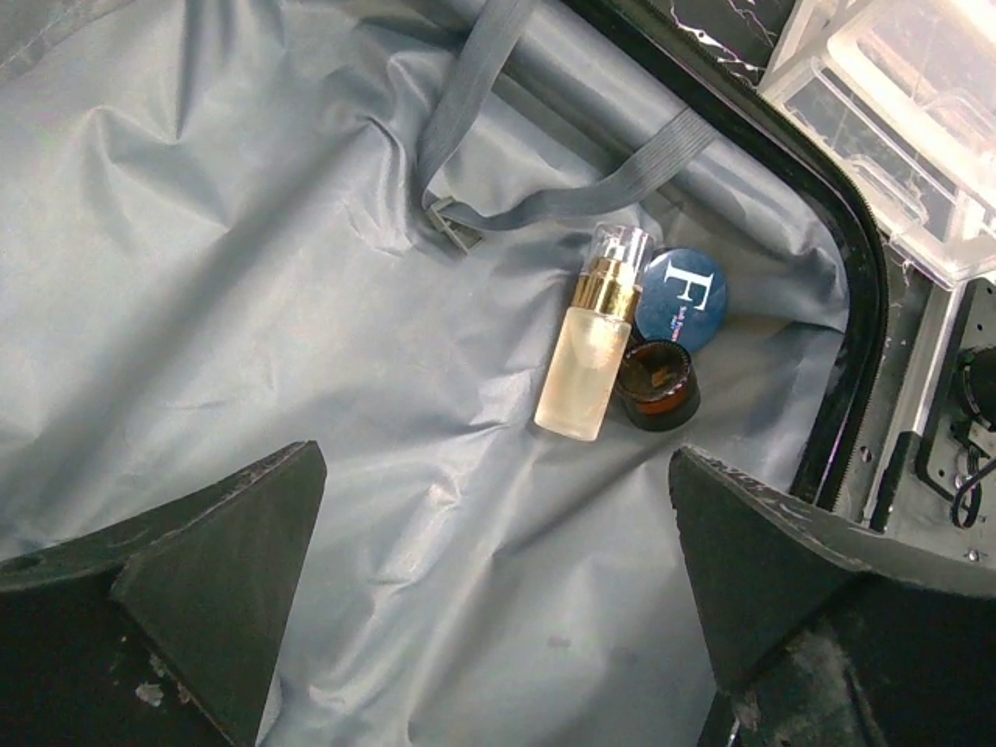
**Find x, y, z, in cm, such that the blue lid is at the fingertip point plus (x, y, z) along the camera axes x right, y up, z backward.**
(11.0, 6.5, -21.2)

**What is the vector from the point where the gripper's fingertips close together to the bottle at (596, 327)? Camera axes: x right, y up, z backward. Unit: cm.**
(5.4, 4.7, -18.2)

